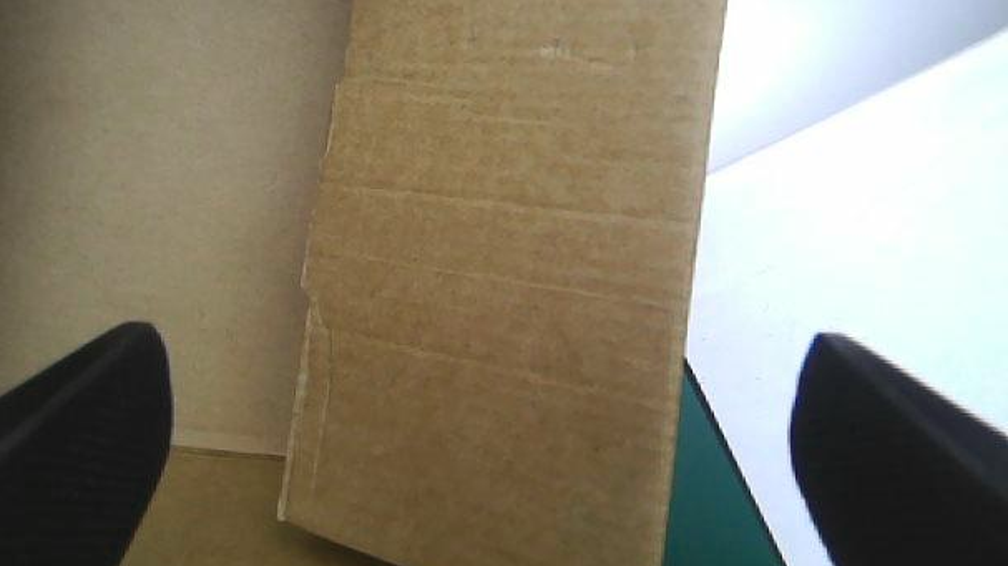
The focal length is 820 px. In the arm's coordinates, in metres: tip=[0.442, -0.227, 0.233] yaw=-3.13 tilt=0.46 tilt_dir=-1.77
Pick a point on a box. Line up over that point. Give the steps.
Box: at (146, 43)
Going straight down, the gripper lands at: (444, 327)
Gap right in the picture ≈ -0.093 m
Gap up in the picture ≈ 0.082 m
Picture right, in the arm's axes = (cos(yaw), sin(yaw)) = (cos(-3.13), sin(-3.13)) = (-1.000, -0.012)
Picture up, in the arm's axes = (-sin(yaw), cos(yaw)) = (0.012, -1.000)
Move = gap right × picture right + gap up × picture up = -0.093 × (-1.000, -0.012) + 0.082 × (0.012, -1.000) = (0.094, -0.081) m
Goal = tip + move = (0.442, -0.227) + (0.094, -0.081) = (0.536, -0.308) m
Distance to move = √(0.094² + (-0.081)²) = 0.124 m
Lined up before moving (within 0.02 m)? 0.124 ≥ 0.02, so no
